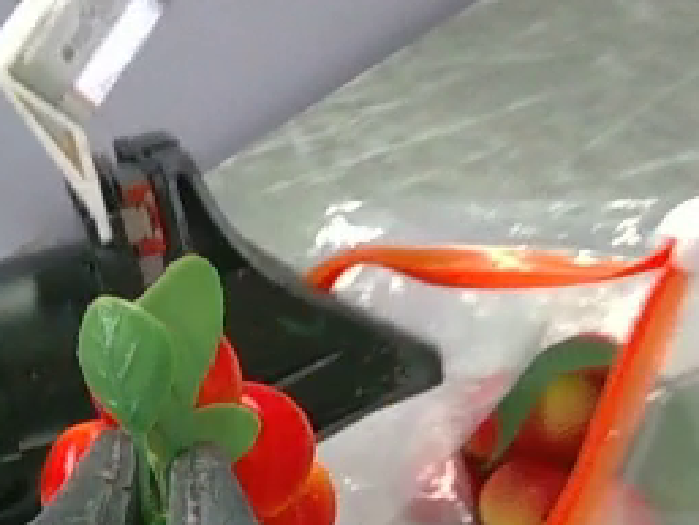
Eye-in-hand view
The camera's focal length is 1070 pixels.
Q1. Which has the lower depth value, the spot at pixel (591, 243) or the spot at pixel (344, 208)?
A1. the spot at pixel (591, 243)

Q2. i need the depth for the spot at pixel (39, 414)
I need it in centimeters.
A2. 28.7 cm

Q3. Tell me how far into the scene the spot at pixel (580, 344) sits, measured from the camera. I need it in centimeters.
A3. 36.3 cm

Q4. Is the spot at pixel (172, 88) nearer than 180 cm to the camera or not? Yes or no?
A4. yes

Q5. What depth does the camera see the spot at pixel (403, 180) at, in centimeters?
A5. 68.5 cm

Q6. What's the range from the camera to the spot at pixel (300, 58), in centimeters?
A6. 79.8 cm

